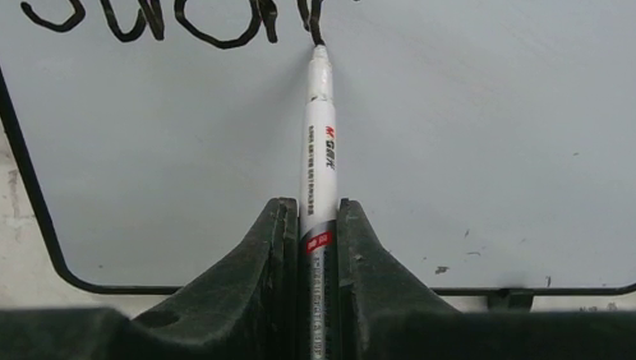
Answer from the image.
<question>does the white marker at pixel (318, 139) exceed 36 cm in distance from the camera
A. Yes
B. No</question>
<answer>B</answer>
<question>Which is closer to where the photo was taken from, the point at (402, 185) or the point at (562, 294)?
A. the point at (402, 185)
B. the point at (562, 294)</question>
<answer>A</answer>
<question>Distance of the point at (470, 276) from the lens?
A. 116.1 cm
B. 28.2 cm
C. 57.3 cm
D. 13.9 cm</question>
<answer>B</answer>
